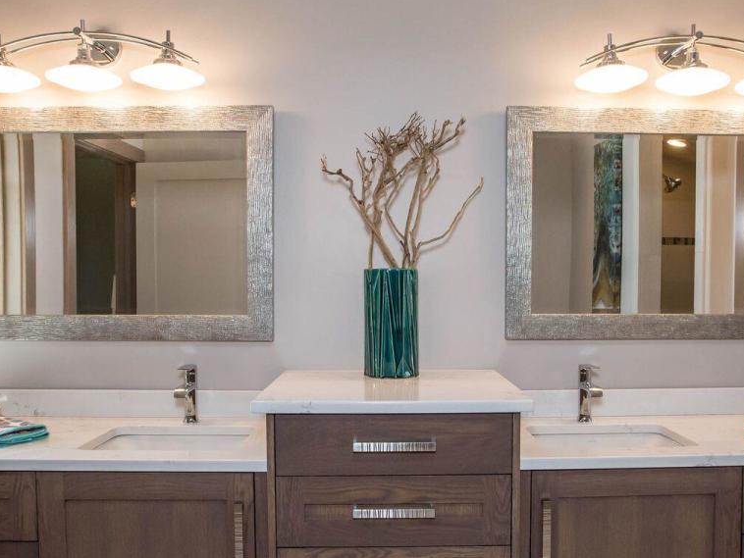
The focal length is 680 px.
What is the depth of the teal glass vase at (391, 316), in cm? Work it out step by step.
Opposite edges: (391, 267), (391, 378)
Actual size ≈ 32.4 cm
Size in pixels = 378 − 267 = 111 px
Depth = focal length × actual size ÷ size in pixels = 680 × 32.4 ÷ 111 = 198.5 cm
